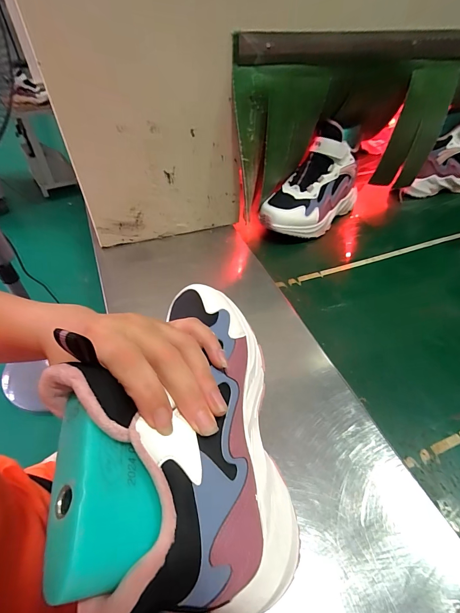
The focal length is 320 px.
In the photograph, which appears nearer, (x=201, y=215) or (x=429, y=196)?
(x=201, y=215)

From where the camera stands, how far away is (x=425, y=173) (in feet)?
2.390

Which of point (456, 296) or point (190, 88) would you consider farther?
point (456, 296)

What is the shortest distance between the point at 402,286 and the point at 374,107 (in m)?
0.315

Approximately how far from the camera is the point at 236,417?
0.710 feet

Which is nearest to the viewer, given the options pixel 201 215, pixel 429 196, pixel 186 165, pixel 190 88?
pixel 190 88

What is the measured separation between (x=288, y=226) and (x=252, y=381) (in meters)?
0.392

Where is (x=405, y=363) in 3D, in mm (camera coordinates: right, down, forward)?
(237, 81, 417)

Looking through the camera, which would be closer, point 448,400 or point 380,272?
point 448,400

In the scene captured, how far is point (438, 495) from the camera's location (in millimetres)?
287

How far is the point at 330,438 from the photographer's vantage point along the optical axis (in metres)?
0.299

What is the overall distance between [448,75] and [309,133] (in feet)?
0.733

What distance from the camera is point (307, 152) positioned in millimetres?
615

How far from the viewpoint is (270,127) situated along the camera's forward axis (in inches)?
20.85

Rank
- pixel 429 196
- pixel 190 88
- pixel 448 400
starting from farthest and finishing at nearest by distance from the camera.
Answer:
pixel 429 196, pixel 190 88, pixel 448 400

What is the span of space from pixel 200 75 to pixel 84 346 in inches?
16.17

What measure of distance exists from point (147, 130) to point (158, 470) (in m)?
0.453

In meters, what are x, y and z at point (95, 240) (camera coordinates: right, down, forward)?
(-0.212, -0.095, 0.553)

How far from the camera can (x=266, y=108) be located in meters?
0.510

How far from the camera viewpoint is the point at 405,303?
50.8 cm

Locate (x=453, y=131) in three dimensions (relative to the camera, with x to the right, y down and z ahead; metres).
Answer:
(0.459, -0.342, 0.711)

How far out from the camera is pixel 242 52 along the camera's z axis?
473mm

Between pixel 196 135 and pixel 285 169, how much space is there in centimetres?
17.5
